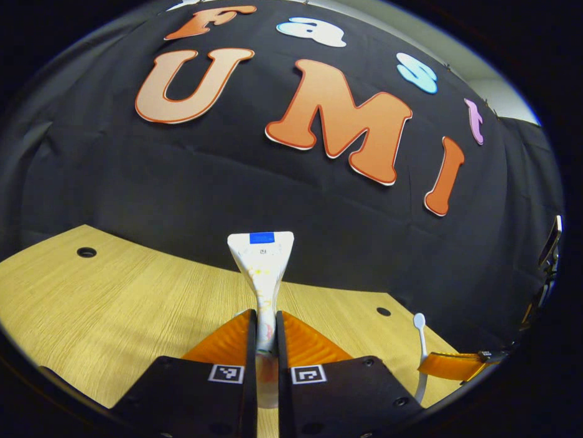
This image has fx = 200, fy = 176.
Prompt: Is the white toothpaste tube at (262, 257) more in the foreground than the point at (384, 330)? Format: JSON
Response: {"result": true}

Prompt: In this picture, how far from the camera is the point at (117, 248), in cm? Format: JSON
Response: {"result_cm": 38.5}

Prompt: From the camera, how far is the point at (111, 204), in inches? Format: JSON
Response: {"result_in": 16.1}

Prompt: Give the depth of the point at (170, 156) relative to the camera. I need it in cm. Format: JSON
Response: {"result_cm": 40.6}

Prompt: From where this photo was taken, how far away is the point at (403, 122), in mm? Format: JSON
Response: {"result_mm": 456}

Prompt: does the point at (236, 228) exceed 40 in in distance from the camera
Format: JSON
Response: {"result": false}

